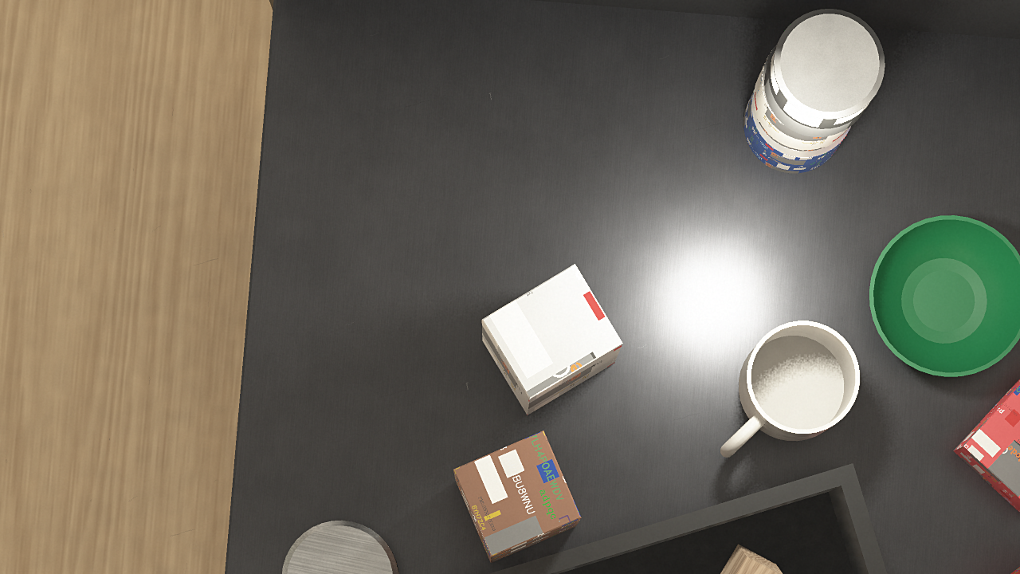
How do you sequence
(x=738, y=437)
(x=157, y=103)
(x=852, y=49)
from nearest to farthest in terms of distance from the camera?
1. (x=852, y=49)
2. (x=738, y=437)
3. (x=157, y=103)

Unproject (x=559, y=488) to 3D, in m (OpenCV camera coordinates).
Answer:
(0.034, 0.139, 2.978)

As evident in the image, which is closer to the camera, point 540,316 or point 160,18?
point 540,316

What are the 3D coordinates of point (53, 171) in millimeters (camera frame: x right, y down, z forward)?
(-433, -110, 4103)

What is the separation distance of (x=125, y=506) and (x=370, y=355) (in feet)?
3.09

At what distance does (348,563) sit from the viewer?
3.13 metres

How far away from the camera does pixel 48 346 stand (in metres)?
4.09

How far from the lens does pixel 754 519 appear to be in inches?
124.86

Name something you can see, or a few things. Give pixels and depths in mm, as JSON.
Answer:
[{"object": "can", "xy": [824, 72], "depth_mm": 2870}]

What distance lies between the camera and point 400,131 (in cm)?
319.8

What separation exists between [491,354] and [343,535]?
173mm

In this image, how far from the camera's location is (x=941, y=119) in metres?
3.20

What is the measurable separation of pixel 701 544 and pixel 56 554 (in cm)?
106.8

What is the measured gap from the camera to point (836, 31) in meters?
2.87

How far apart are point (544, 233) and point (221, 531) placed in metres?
0.97

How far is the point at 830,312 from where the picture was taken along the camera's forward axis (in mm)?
3188

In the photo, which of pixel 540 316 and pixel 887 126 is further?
pixel 887 126

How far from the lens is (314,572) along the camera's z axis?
313.5 cm
